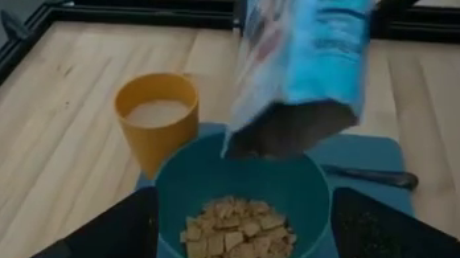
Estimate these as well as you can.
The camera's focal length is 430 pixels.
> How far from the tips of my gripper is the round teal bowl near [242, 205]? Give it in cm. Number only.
30.5
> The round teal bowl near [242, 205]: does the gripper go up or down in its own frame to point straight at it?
down
